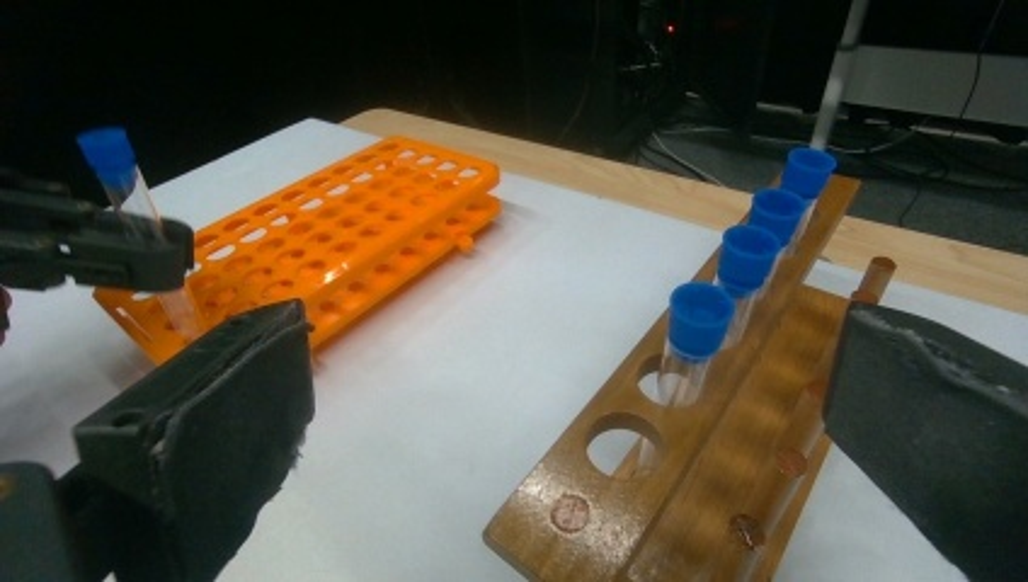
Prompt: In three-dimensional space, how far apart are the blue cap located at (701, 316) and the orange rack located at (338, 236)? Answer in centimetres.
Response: 24.9

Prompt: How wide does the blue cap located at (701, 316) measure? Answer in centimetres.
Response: 1.5

